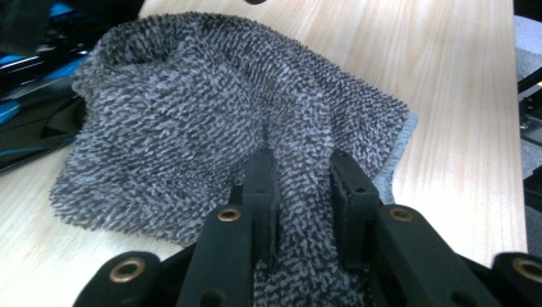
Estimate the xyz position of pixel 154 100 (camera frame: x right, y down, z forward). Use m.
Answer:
(-0.035, -0.016, 0.083)

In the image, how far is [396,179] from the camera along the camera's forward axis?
0.450ft

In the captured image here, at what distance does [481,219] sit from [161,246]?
14.5 centimetres

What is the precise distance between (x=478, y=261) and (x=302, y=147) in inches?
4.26

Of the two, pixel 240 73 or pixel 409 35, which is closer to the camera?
pixel 240 73

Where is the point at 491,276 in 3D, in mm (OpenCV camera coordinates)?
(45, 25, 56)

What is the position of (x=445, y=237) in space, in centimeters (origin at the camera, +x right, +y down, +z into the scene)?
(8.1, 3.9, 12.8)

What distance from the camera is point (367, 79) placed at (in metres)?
0.163

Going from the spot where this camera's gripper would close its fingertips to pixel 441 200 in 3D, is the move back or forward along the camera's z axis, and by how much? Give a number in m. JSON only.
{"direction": "forward", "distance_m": 0.022}

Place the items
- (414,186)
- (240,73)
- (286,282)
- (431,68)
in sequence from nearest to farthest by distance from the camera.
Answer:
(286,282), (240,73), (414,186), (431,68)

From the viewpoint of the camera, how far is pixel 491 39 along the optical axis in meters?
0.195

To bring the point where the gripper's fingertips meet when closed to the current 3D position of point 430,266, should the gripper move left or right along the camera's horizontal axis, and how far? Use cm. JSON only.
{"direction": "right", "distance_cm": 2.0}

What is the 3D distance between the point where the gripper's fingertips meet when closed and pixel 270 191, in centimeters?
4.7

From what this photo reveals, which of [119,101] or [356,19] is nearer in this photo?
[119,101]

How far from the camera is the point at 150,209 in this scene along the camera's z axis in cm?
7.7

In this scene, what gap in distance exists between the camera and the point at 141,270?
5.4 centimetres

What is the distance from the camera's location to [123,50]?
8.3cm

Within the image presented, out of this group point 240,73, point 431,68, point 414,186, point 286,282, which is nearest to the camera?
point 286,282

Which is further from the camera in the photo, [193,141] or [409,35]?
[409,35]

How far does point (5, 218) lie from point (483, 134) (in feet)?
0.763

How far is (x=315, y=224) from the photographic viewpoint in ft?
0.240

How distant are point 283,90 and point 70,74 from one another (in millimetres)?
83

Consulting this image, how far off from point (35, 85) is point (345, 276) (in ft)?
0.406

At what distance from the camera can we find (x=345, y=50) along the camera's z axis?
17.1cm

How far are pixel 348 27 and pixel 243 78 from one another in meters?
0.117

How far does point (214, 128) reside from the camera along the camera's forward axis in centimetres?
8.7

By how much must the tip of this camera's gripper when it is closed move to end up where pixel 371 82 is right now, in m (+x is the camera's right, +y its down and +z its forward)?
(0.049, -0.049, 0.049)
